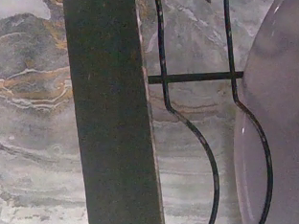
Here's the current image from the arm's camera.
<question>If you measured from the camera, would the point at (171, 107) or the point at (5, 208) be closer?
A) the point at (5, 208) B) the point at (171, 107)</question>
<answer>A)</answer>
<question>Please tell me the depth of the point at (14, 1) as seen from the camera.
A) 7.4 cm B) 14.3 cm</question>
<answer>B)</answer>
<question>What distance separates the point at (124, 124) from the camera?
A) 4.5 cm B) 9.7 cm</question>
<answer>B)</answer>
